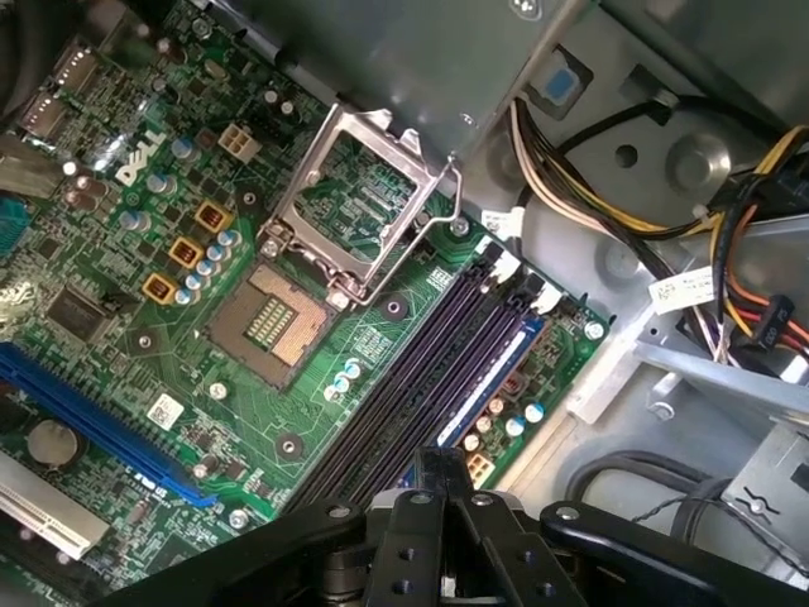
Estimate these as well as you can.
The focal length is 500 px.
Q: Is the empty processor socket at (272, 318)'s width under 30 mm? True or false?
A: false
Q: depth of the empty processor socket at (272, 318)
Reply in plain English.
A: Somewhere near 211 mm.
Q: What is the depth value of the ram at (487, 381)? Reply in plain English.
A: Roughly 188 mm.
